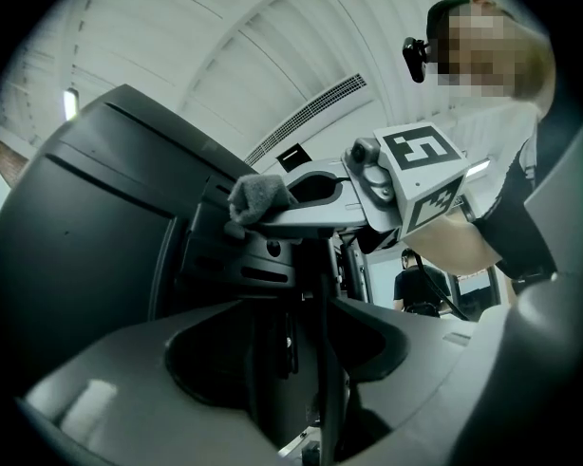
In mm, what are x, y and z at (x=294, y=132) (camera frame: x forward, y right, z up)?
(1119, 32, 896)

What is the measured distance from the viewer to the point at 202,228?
132 mm

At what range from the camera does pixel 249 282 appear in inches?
6.21

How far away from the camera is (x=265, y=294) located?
18.8cm

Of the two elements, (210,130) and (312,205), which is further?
(210,130)

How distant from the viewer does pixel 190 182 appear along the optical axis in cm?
21.2

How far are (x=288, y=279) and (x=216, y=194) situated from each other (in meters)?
0.156

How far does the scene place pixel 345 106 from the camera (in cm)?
91.1

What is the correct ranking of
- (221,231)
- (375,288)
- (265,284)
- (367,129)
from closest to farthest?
(221,231) < (265,284) < (367,129) < (375,288)

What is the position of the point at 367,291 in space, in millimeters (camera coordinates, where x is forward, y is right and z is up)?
(2864, 1702, -1316)

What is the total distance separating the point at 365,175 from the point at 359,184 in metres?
0.011

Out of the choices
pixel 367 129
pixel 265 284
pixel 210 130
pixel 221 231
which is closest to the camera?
pixel 221 231

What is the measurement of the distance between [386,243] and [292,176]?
12.0cm

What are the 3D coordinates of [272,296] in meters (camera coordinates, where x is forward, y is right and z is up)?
(0.203, -0.029, -0.095)

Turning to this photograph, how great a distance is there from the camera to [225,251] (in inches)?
5.73

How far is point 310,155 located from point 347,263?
1293 mm

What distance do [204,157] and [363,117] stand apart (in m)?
1.379

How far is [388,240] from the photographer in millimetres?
118

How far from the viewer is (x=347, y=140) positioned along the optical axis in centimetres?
119.7

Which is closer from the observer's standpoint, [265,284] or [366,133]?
[265,284]

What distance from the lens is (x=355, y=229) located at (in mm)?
127

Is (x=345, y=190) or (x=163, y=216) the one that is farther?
(x=163, y=216)

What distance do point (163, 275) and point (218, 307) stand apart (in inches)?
5.43
